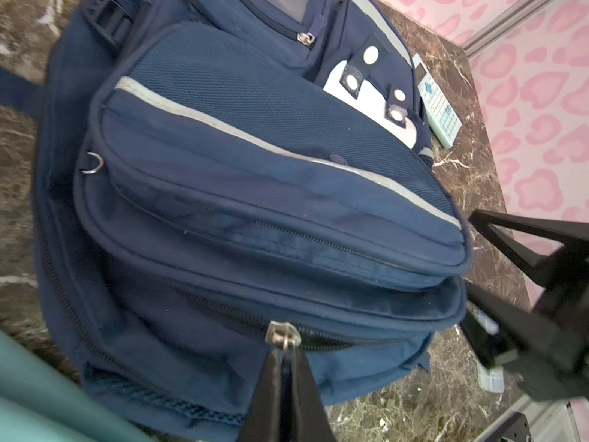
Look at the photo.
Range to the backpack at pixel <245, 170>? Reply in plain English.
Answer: Measured from the camera, the backpack at pixel <245, 170> is 13.8 centimeters away.
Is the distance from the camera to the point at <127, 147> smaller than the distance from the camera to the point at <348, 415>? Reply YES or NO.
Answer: YES
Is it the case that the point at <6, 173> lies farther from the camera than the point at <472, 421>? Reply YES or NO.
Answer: NO
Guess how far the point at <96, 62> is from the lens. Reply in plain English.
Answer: From the lens, the point at <96, 62> is about 17.4 centimeters away.
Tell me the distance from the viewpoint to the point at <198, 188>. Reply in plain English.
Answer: The estimated depth of the point at <198, 188> from the camera is 12.2 centimeters.
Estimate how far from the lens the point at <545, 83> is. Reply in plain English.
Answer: The distance between the camera and the point at <545, 83> comes out to 58.2 centimeters.
